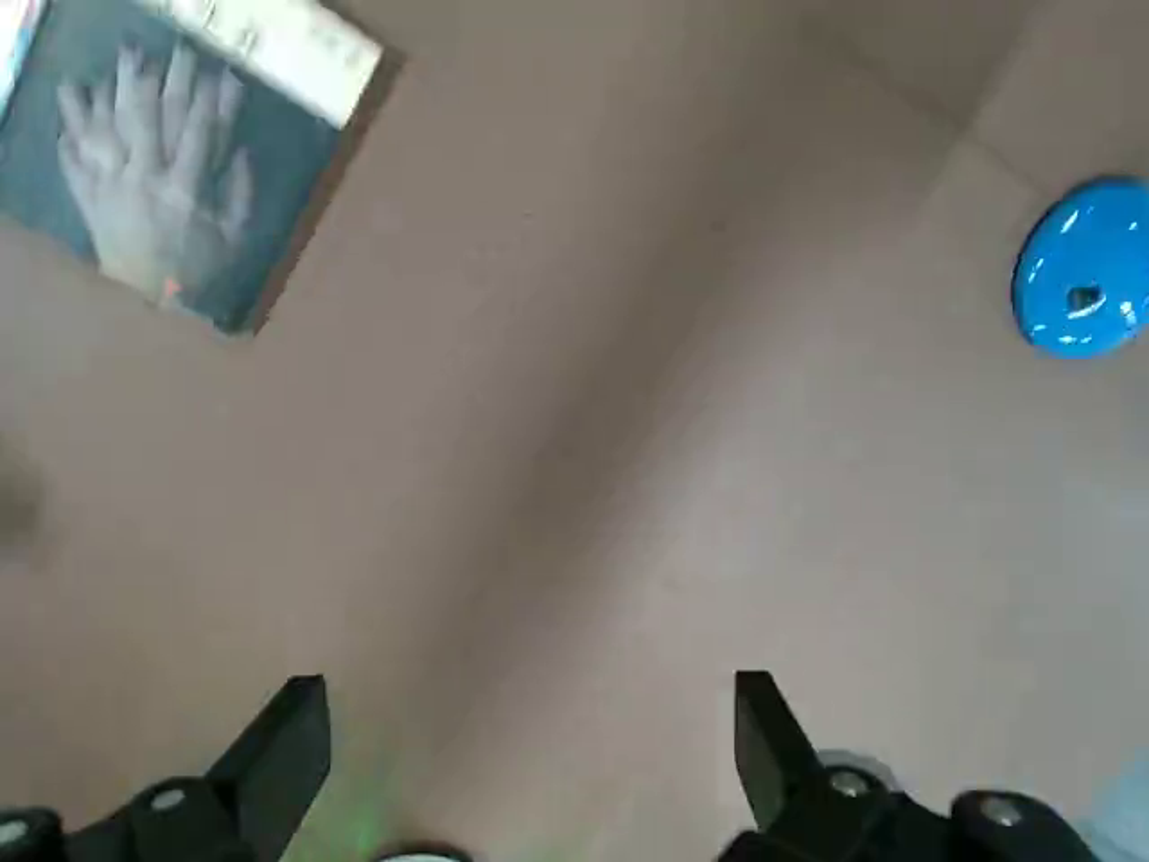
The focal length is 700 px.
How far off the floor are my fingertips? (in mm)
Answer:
380 millimeters
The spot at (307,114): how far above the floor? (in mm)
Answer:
17 millimeters
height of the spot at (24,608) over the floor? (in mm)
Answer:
0 millimeters
